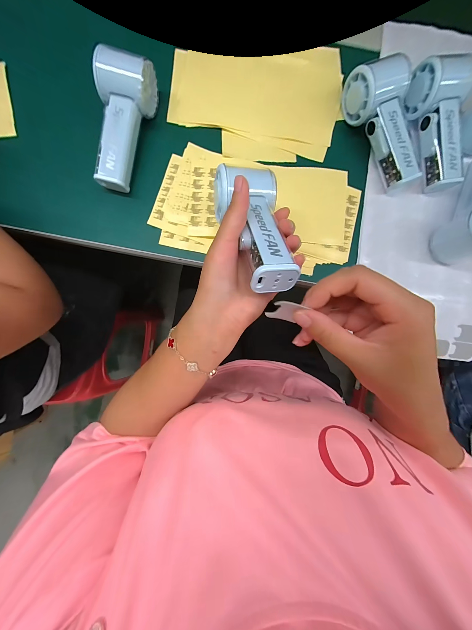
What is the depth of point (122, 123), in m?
0.255
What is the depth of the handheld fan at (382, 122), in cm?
29.0
